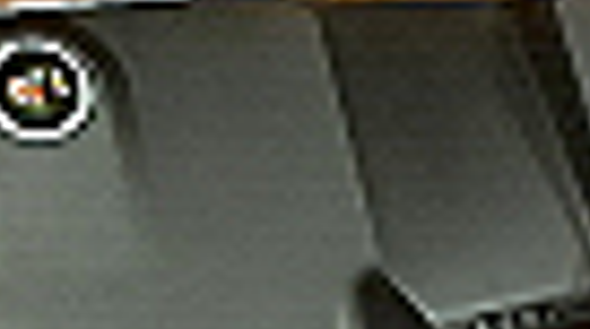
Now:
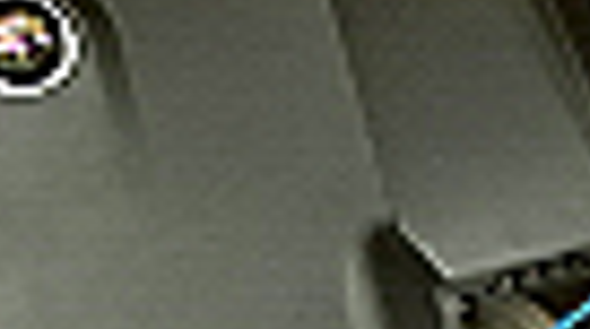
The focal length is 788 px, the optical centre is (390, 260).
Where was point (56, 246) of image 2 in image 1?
[66, 284]
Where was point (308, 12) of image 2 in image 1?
[308, 69]
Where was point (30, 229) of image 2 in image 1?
[41, 267]
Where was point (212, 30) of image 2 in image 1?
[219, 81]
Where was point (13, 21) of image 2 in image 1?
[33, 67]
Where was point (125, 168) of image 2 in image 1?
[134, 211]
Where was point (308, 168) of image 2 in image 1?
[305, 216]
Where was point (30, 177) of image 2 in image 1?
[43, 217]
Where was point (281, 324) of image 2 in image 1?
out of view
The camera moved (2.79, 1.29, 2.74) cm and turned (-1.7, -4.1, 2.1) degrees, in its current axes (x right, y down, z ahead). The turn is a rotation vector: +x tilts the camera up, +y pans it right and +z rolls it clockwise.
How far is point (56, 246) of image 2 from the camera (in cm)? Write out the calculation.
Same point in image 1: (66, 284)
Lens distortion: small
Corrected for the turn = (66, 284) rotated by (1.7, 4.1, -2.1) degrees = (131, 271)
Parallax in x = 131 - 56 = 75 px
Pixels from centre = 131 - 390 = -259 px
Depth = (focal length * move right - pixels from centre * move ahead) / parallax = (788 * 2.79 - (-259) * 2.74) / 75 = (2198.52 - (-709.66)) / 75 = 2908.18 / 75 = 38.8 cm
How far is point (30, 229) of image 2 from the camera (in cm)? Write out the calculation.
Same point in image 1: (41, 267)
Lens distortion: small
Corrected for the turn = (41, 267) rotated by (1.7, 4.1, -2.1) degrees = (107, 255)
Parallax in x = 107 - 30 = 77 px
Pixels from centre = 107 - 390 = -283 px
Depth = (focal length * move right - pixels from centre * move ahead) / parallax = (788 * 2.79 - (-283) * 2.74) / 77 = (2198.52 - (-775.42)) / 77 = 2973.94 / 77 = 38.6 cm
